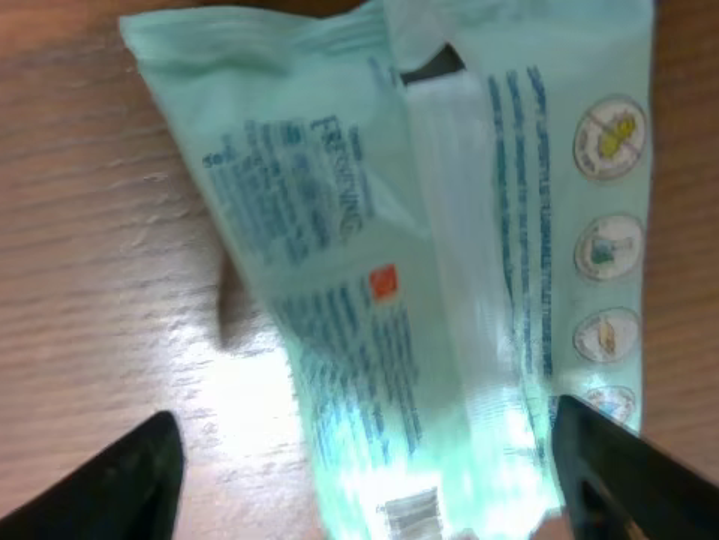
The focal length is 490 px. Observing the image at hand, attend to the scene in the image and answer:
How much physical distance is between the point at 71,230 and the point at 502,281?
9.1 cm

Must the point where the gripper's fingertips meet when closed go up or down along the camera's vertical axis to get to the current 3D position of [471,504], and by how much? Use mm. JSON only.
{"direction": "down", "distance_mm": 20}

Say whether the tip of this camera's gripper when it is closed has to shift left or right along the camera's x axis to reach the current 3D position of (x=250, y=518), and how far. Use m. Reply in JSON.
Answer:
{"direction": "left", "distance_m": 0.028}

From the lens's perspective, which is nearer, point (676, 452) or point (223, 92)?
point (223, 92)

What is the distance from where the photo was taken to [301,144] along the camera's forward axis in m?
0.088

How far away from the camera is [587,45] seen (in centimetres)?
8.8

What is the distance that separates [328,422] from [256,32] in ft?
0.256

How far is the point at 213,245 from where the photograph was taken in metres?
0.104

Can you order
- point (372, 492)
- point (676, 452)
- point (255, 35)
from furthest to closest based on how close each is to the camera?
point (676, 452) → point (372, 492) → point (255, 35)

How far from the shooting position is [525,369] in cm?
10.9

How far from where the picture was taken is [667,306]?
114 millimetres

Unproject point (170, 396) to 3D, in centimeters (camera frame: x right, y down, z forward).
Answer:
(-4.6, 3.1, 11.7)

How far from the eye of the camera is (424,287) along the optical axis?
3.89 inches

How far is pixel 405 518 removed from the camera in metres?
0.111

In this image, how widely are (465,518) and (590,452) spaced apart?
0.152ft

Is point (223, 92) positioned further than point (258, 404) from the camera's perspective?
No

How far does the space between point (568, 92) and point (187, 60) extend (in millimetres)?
70

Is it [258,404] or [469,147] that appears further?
[258,404]

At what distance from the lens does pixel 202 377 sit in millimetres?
115

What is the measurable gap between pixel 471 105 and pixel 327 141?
27mm

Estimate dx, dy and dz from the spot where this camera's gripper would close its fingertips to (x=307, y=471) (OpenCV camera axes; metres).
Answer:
(-0.012, 0.018, 0.032)

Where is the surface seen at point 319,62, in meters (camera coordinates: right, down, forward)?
(-0.007, -0.037, 0.086)

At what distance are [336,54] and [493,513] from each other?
106 mm

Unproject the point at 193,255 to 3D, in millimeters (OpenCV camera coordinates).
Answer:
(-36, -3, 104)

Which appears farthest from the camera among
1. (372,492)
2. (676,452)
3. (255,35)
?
(676,452)

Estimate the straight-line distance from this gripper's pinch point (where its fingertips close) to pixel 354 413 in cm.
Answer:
1.0

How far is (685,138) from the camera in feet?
0.328
